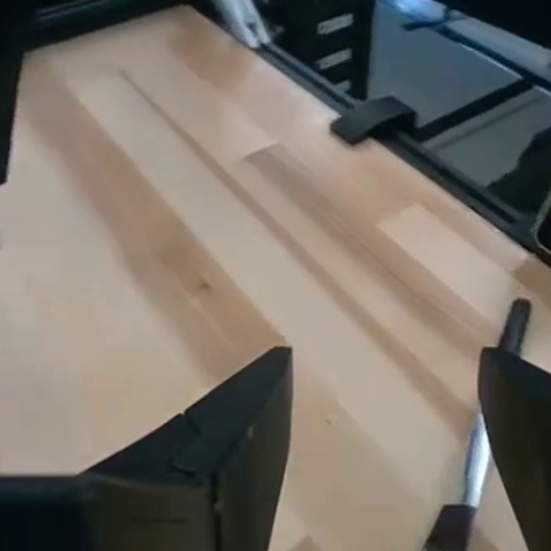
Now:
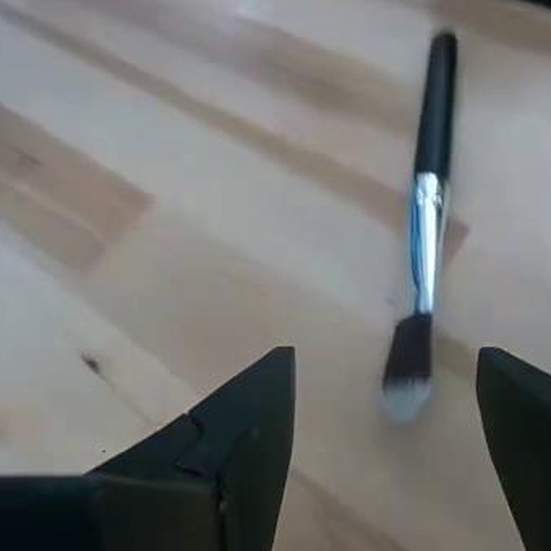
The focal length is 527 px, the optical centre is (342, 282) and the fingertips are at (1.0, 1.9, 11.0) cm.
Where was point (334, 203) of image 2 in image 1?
[416, 397]
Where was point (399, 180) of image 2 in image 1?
[466, 397]
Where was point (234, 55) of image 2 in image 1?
[369, 259]
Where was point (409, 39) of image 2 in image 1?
[495, 291]
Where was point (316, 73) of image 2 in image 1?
[425, 293]
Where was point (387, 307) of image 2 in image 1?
[436, 486]
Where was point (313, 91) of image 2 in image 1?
[420, 306]
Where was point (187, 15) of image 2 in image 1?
[342, 215]
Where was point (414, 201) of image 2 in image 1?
[474, 423]
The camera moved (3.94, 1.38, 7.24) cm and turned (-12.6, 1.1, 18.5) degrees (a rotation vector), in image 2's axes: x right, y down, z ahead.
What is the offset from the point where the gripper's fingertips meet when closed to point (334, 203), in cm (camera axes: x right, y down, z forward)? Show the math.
Same point in image 1: (416, 397)
Lens distortion: small
With the camera's turn undone = (416, 397) rotated by (12.6, -1.1, -18.5) degrees = (418, 254)
Disparity in x = 418 - 334 = 84 px
Pixels from centre = 418 - 342 = 76 px
Depth = (focal length · move right - pixels from centre · move ahead) / disparity = (527 · 3.94 - 76 · 7.24) / 84 = (2076.38 - 550.24) / 84 = 1526.14 / 84 = 18.2 cm
Right of the camera = (x - centre x) · depth / focal length = (334 - 342) · 18.2 / 527 = -0.3 cm
Down from the camera = (y - centre y) · depth / focal length = (203 - 282) · 18.2 / 527 = -2.7 cm
From the fingertips = (right, down, depth) - fingertips = (-0.3, -2.7, 18.2) - (1.0, 1.9, 11.0) = (-1.3, -4.6, 7.2) cm
Is that point where the fingertips would close? no
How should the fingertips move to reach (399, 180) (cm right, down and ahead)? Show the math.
Same point in image 1: (466, 397)
Lens distortion: small
With the camera's turn undone = (466, 397) rotated by (12.6, -1.1, -18.5) degrees = (465, 239)
Disparity in x = 465 - 399 = 66 px
Pixels from centre = 465 - 342 = 123 px
Depth = (focal length · move right - pixels from centre · move ahead) / disparity = (527 · 3.94 - 123 · 7.24) / 66 = (2076.38 - 890.52) / 66 = 1185.86 / 66 = 18.0 cm
Right of the camera = (x - centre x) · depth / focal length = (399 - 342) · 18.0 / 527 = 1.9 cm
Down from the camera = (y - centre y) · depth / focal length = (180 - 282) · 18.0 / 527 = -3.5 cm
From the fingertips = (right, down, depth) - fingertips = (1.9, -3.5, 18.0) - (1.0, 1.9, 11.0) = (0.9, -5.4, 7.0) cm
Is that point where the fingertips would close? no
